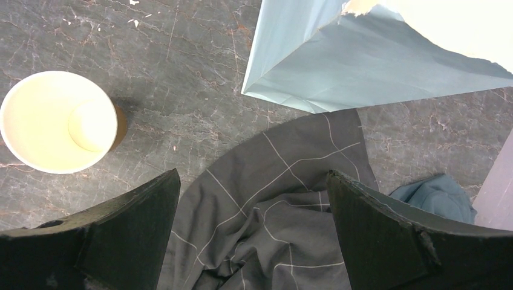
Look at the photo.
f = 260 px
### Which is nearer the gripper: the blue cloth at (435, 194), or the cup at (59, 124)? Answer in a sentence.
The cup is the nearer one.

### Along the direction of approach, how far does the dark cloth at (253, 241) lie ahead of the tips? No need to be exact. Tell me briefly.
Roughly 1 inch.

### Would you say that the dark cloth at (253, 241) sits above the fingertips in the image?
No.

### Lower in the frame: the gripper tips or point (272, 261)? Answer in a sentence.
Point (272, 261) is lower in the frame.

